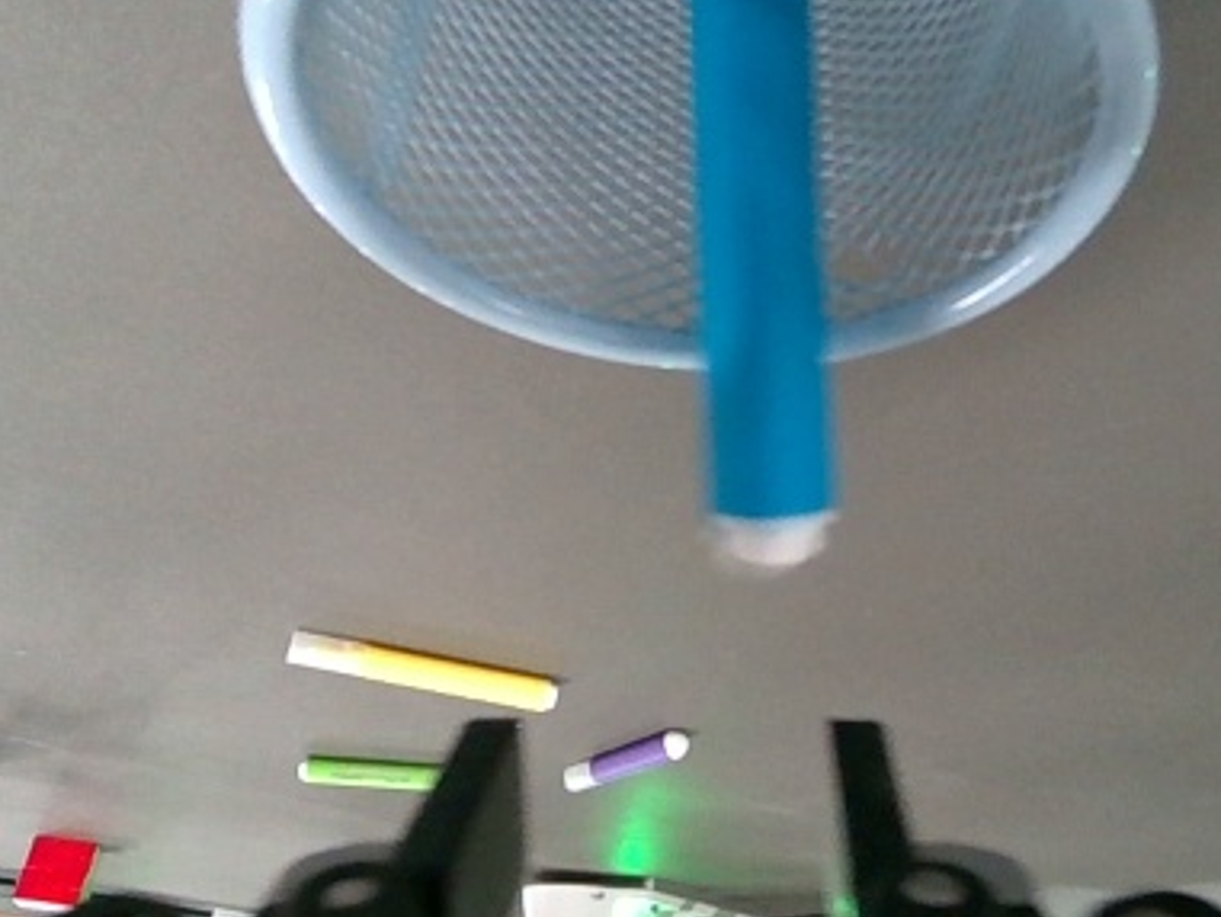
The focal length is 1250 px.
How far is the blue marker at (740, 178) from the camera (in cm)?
13.7
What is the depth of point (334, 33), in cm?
12.6
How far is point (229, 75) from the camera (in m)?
0.268
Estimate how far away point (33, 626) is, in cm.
62.6
